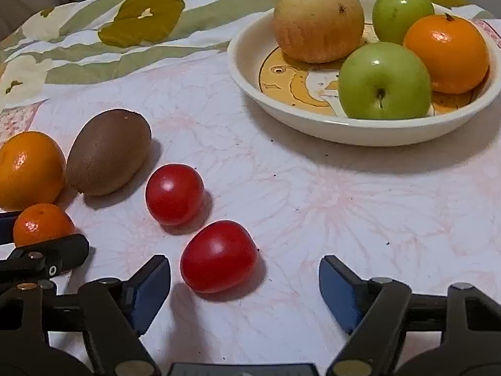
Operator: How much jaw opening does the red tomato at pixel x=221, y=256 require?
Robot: Close to 3.6 centimeters.
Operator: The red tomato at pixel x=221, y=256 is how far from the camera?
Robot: 15.7 centimeters, roughly.
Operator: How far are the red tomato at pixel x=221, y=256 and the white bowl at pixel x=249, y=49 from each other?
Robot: I get 18.0 centimeters.
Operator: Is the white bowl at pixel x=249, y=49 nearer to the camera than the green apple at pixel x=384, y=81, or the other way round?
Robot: That's the green apple.
